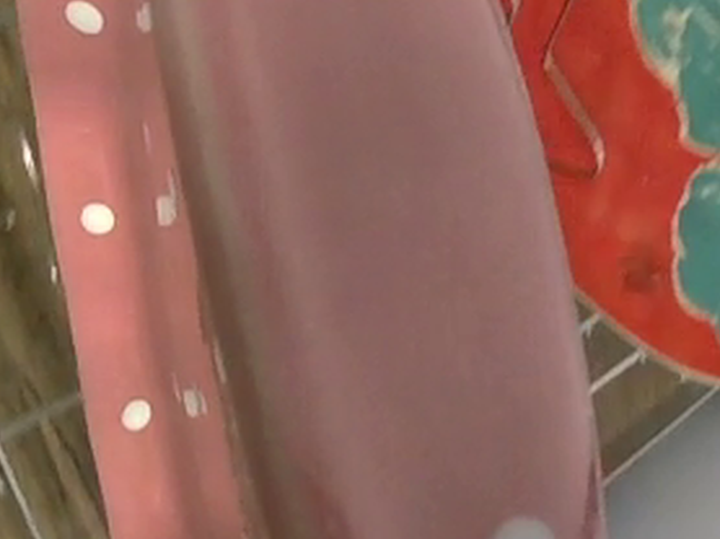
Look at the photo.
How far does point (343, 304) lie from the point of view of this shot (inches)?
About 2.6 in.
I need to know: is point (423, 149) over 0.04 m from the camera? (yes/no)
Yes.
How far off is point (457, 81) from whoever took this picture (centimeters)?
About 7.1 cm.
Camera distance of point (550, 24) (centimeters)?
About 34.6 cm.
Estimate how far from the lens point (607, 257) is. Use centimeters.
About 37.3 cm.
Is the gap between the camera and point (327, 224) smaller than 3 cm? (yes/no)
No.
